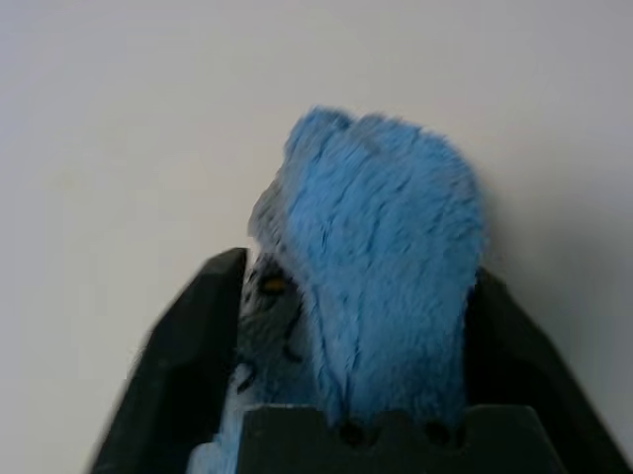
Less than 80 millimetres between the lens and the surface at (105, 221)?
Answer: no
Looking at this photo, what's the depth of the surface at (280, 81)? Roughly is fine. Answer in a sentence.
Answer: Measured from the camera, the surface at (280, 81) is 180 millimetres away.
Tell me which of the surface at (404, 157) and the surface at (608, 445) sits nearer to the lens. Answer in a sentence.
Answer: The surface at (404, 157) and the surface at (608, 445) differ in depth, and the closer of them is the surface at (608, 445).
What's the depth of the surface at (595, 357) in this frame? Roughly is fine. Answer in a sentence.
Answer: From the viewpoint of this photo, the surface at (595, 357) is 124 millimetres away.
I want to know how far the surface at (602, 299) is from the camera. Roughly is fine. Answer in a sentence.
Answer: The z-distance from the camera to the surface at (602, 299) is 128 millimetres.
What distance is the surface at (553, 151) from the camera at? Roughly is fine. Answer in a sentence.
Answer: The distance from the camera to the surface at (553, 151) is 144 millimetres.
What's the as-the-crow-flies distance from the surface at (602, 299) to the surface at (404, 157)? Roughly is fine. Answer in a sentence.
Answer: The vector from the surface at (602, 299) to the surface at (404, 157) has a length of 90 millimetres.
